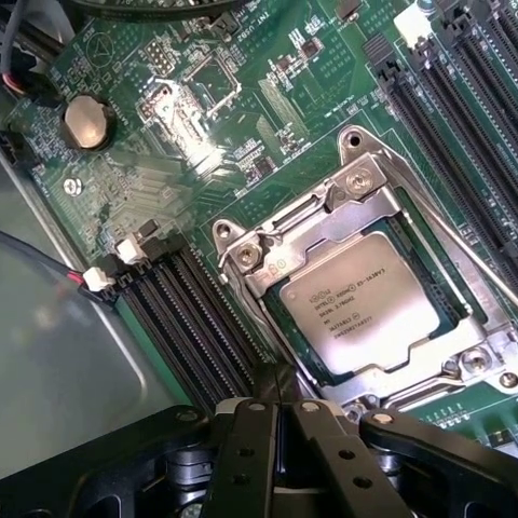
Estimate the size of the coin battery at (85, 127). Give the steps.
True size: about 2.0 cm
Opposite edges: (85, 95), (85, 148)
Apparent size = 148 - 95 = 53 px
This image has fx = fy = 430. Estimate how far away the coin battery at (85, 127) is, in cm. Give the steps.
Distance = focal length * true size / apparent size = 430 * 2.0 / 53 = 16.2 cm
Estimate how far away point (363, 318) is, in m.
0.14
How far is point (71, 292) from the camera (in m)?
0.17
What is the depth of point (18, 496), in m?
0.07
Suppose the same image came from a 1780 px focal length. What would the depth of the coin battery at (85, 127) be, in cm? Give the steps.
Distance = focal length * true size / apparent size = 1780 * 2.0 / 53 = 67.2 cm
